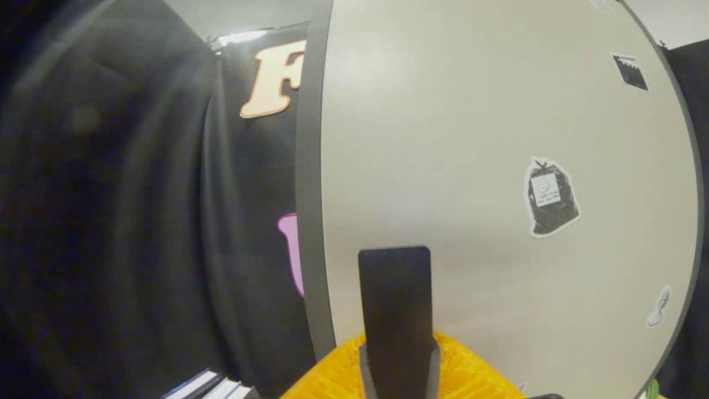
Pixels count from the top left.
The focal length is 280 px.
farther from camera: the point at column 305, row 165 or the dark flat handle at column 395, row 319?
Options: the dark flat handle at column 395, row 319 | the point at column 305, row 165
the point at column 305, row 165
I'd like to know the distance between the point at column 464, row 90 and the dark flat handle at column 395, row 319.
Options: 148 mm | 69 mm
148 mm
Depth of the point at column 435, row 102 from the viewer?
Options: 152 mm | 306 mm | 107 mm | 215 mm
152 mm
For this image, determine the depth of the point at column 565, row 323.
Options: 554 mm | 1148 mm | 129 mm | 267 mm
129 mm
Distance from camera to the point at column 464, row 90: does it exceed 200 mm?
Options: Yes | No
No
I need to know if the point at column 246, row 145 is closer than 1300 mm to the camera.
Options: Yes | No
Yes
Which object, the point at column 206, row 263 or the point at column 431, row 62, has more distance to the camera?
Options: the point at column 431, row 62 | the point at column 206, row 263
the point at column 206, row 263
